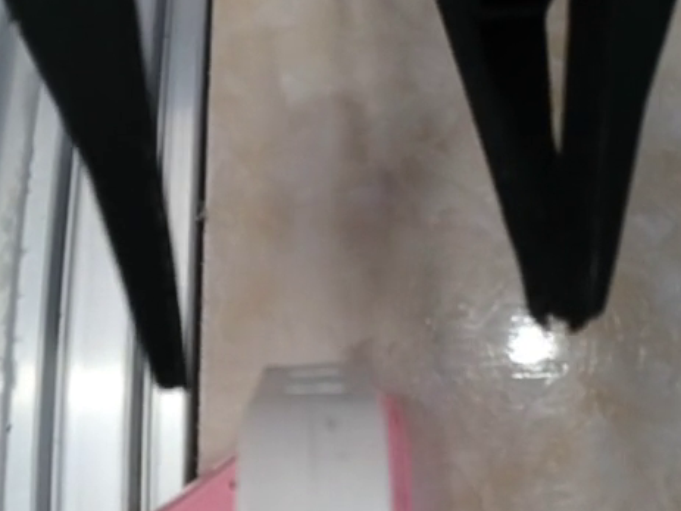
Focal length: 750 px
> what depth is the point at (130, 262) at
around 8.7 cm
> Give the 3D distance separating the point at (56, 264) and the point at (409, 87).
around 13.1 cm
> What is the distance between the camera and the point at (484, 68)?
around 13.3 cm
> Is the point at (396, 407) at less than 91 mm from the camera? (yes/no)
no
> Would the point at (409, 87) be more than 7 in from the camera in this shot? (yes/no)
yes
